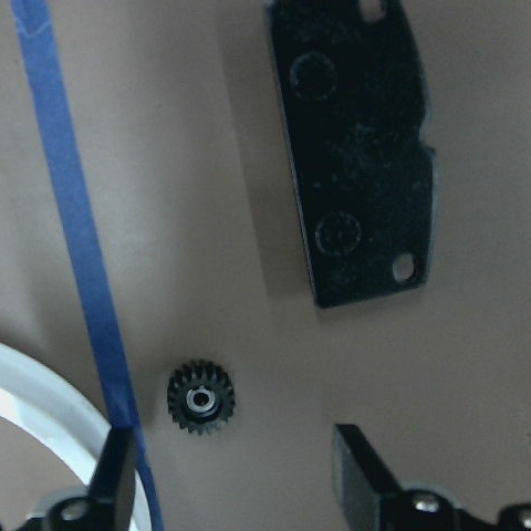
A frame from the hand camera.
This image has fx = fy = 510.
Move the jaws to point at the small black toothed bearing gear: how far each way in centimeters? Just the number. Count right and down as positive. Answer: (-1.0, -1.7)
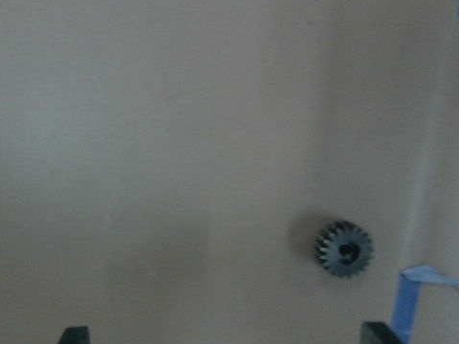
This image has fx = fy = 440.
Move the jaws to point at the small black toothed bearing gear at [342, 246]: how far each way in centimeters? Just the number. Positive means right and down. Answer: (5.1, -2.6)
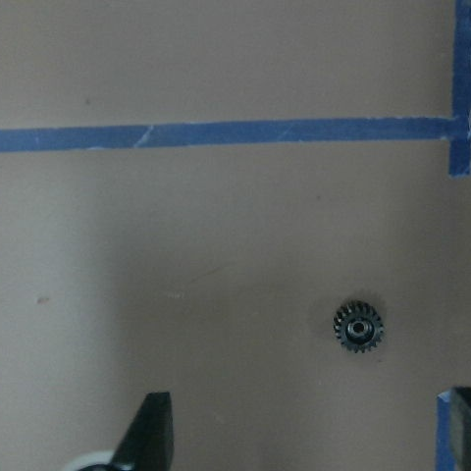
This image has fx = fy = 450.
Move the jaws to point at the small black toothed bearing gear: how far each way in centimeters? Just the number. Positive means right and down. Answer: (2.8, -0.9)
